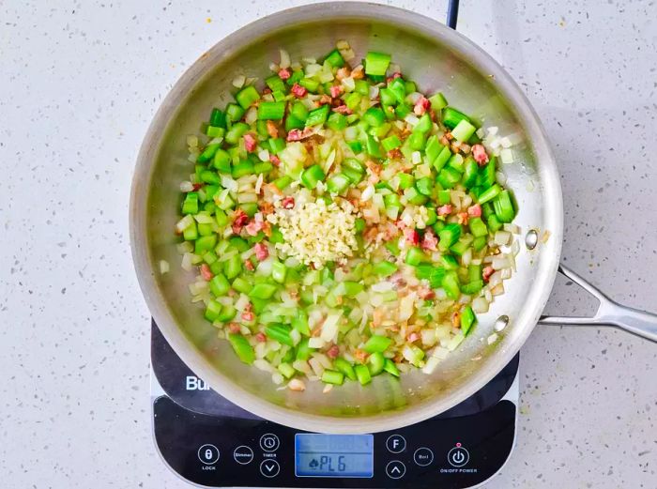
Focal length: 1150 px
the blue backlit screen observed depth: 91.9 cm.
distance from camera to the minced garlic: 89.1 cm.
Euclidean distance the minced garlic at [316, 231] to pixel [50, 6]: 29.1 cm.
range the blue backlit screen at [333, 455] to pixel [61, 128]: 34.5 cm.
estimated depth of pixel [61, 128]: 93.7 cm.
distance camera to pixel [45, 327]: 93.8 cm.
